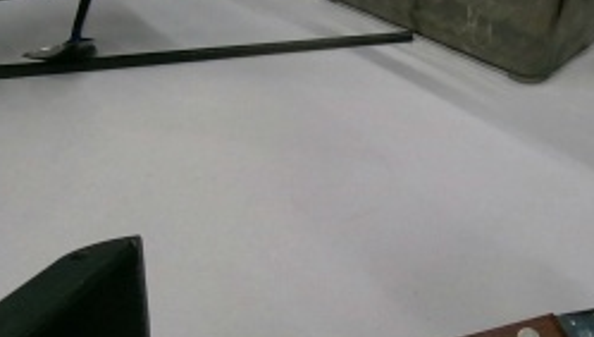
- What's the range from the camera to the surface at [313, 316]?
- 156 mm
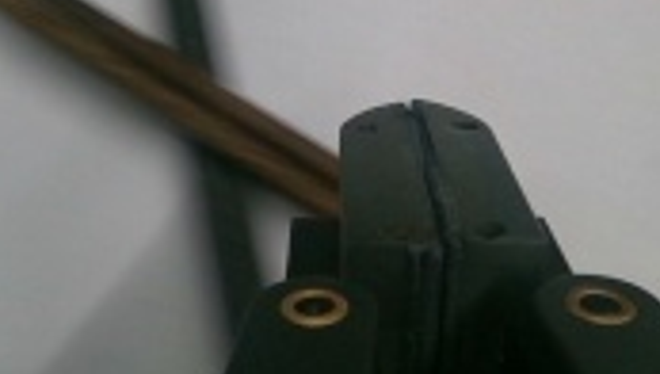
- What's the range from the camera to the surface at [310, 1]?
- 175 mm
